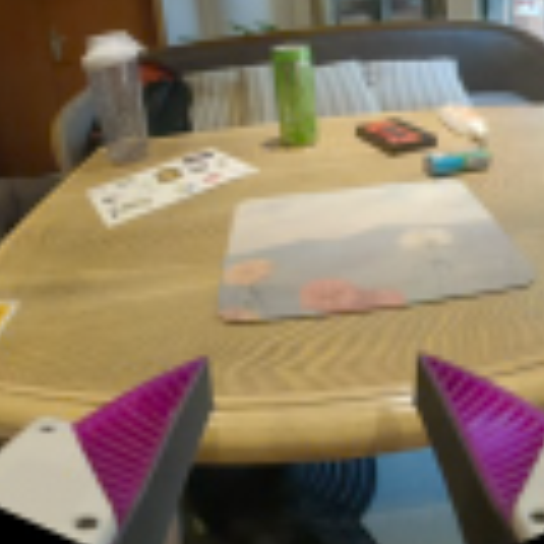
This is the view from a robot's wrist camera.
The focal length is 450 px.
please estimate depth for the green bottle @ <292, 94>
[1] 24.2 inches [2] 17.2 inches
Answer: 1
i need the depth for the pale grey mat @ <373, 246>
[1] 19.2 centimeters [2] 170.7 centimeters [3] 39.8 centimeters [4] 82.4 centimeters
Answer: 3
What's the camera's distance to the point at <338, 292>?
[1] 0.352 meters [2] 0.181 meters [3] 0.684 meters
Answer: 1
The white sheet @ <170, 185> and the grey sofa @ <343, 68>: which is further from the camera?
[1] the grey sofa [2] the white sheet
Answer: 1
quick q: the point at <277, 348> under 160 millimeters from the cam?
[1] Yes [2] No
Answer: 2
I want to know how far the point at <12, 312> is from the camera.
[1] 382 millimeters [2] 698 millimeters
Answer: 1
